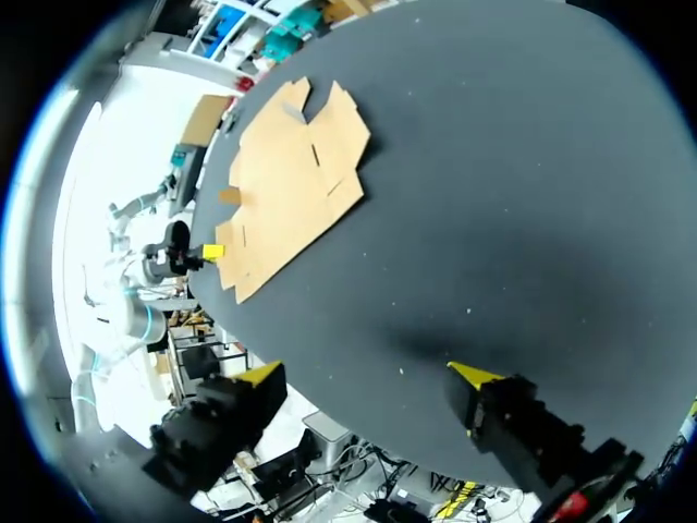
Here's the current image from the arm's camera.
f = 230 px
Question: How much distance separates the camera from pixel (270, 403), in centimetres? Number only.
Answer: 8.1

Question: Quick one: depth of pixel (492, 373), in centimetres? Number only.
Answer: 13.6

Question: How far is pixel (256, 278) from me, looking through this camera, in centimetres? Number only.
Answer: 30.9

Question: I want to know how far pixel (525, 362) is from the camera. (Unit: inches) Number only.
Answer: 4.8

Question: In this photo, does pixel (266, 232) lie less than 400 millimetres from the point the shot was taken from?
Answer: Yes.

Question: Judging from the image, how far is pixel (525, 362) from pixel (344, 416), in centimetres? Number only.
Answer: 18.5

